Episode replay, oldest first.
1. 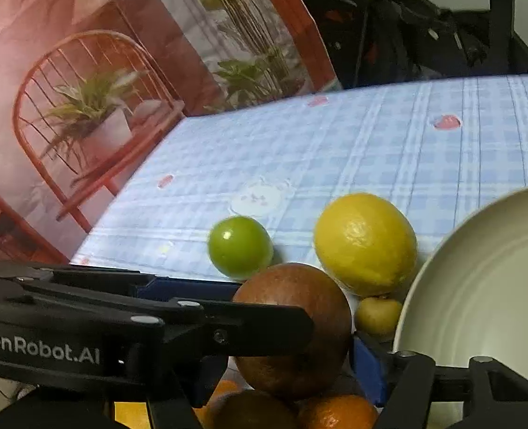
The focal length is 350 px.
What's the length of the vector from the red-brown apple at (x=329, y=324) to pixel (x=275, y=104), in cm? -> 39.8
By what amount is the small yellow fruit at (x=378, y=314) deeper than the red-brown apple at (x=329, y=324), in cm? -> 4.6
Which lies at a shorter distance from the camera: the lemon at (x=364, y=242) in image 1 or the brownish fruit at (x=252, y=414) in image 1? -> brownish fruit
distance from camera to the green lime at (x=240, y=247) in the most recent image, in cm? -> 23.6
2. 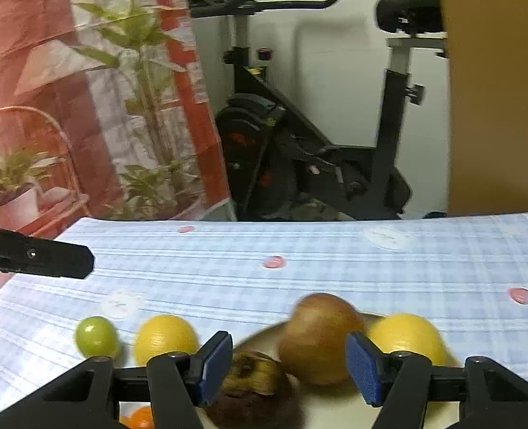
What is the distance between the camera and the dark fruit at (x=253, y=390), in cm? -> 18.3
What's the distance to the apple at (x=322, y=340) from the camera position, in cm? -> 20.6
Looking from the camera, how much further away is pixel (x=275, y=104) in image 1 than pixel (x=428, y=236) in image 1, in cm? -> 26.3
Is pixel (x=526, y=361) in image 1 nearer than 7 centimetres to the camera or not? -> no
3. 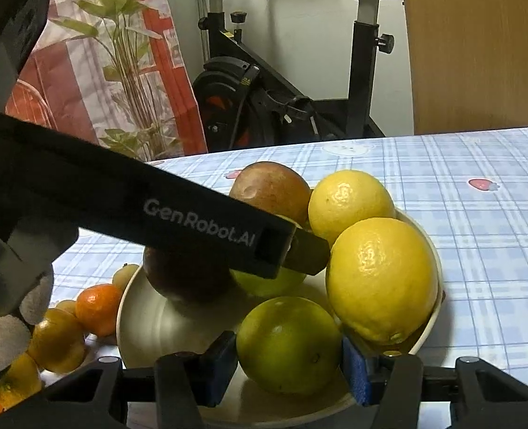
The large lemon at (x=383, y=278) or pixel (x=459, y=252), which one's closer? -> large lemon at (x=383, y=278)
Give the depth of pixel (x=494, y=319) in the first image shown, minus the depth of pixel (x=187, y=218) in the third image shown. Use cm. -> 5.4
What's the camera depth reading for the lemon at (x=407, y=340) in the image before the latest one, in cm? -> 18.8
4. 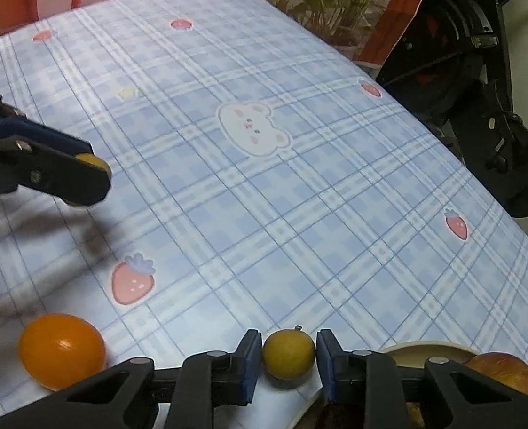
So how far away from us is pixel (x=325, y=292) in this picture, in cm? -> 20.0
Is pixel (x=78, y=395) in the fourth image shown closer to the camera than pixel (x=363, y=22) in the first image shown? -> yes
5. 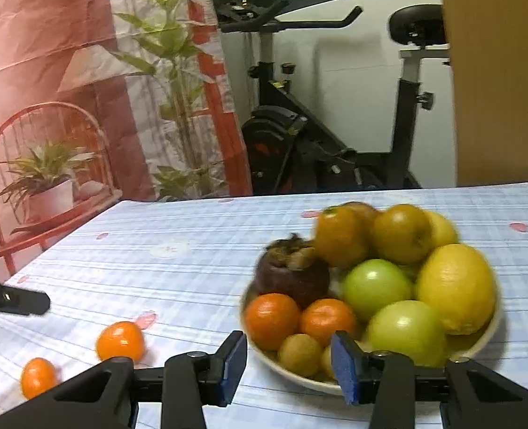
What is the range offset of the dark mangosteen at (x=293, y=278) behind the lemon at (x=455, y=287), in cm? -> 5.3
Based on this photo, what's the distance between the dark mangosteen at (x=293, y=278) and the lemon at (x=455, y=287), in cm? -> 10.9
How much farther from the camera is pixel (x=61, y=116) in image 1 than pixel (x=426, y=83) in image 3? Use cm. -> 27.6
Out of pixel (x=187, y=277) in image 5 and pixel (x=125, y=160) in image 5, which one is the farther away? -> pixel (x=125, y=160) in image 5
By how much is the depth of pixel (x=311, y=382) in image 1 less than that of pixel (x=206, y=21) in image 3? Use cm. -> 99.6
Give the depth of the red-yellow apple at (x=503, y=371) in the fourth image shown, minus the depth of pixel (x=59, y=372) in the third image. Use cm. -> -5.7
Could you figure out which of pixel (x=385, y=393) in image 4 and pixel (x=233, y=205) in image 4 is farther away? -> pixel (x=233, y=205) in image 4
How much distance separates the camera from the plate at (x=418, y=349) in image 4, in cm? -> 16.3
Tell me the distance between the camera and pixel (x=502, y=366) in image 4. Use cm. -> 13.5
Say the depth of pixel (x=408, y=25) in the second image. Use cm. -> 68.0
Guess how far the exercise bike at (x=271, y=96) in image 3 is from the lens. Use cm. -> 88.1
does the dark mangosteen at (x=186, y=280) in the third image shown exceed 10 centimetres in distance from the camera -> yes
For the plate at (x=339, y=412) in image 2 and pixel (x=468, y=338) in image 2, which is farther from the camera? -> pixel (x=468, y=338) in image 2
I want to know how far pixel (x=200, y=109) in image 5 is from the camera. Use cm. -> 118.7
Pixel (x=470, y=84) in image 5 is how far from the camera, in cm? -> 49.2
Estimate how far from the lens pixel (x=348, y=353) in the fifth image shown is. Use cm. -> 10.1
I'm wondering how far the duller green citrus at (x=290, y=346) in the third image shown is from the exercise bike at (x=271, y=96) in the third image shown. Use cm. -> 84.0
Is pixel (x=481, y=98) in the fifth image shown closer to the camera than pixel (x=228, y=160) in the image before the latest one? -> no
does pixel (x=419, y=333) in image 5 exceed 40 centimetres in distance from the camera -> no
